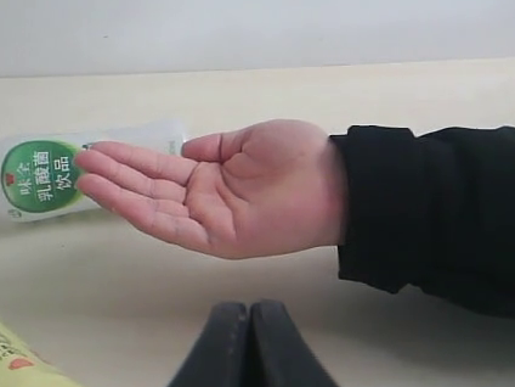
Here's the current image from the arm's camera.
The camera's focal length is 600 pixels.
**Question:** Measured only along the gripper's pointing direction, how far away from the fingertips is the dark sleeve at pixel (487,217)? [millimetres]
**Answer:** approximately 155 millimetres

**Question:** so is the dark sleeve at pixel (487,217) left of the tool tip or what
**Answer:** nope

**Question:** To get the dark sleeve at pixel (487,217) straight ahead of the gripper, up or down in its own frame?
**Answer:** down

